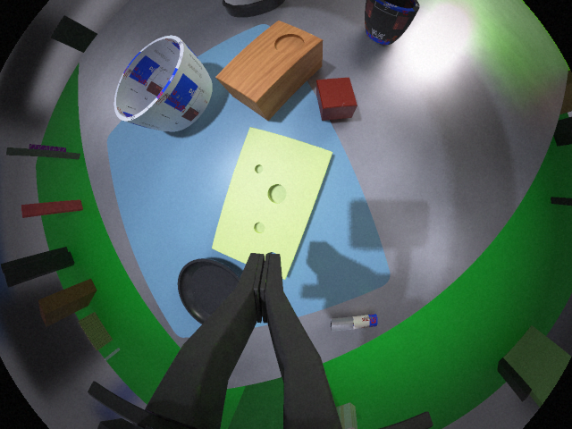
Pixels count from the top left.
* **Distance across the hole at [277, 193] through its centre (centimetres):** 1.7
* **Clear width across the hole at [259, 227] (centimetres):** 1.0
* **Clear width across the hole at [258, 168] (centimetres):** 0.8
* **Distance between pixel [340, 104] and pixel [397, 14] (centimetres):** 12.1
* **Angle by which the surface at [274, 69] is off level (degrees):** 0
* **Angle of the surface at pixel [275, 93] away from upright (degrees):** 0
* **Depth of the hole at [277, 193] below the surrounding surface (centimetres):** 0.8
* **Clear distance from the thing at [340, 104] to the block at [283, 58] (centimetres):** 1.8
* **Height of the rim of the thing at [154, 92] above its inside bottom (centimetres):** 6.6
